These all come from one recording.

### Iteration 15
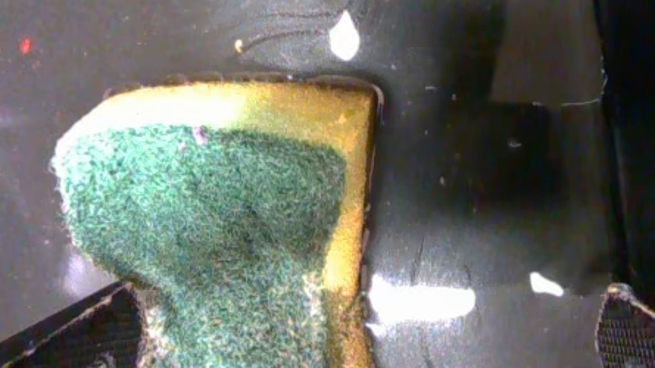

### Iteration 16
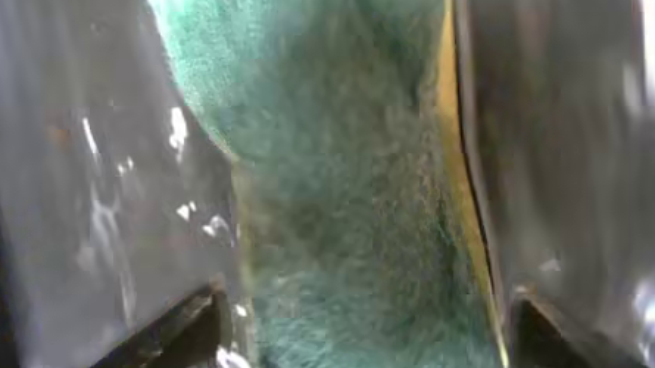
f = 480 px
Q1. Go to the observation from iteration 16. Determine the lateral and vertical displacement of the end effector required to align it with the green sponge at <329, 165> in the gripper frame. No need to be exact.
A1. Correction is 0.01 m left and 0.03 m up.

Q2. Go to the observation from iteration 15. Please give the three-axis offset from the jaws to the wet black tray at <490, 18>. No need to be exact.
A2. Travel 0.02 m right, 0.05 m up and 0.02 m forward.

